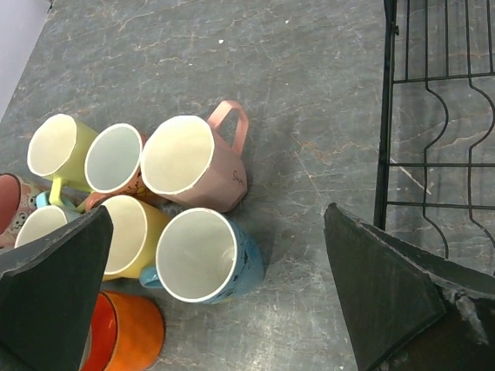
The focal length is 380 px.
Which would be closer to the fingertips, the orange cup located at (126, 327) or the pink cup located at (6, 205)?
orange cup
What is the lateral distance, with direction, from the gripper tips to the yellow cup located at (62, 138)? [m]
left 0.19
By how much should the gripper move forward to bring its tips level with the yellow cup located at (62, 138)? [m] Leave out the unit.
0.24
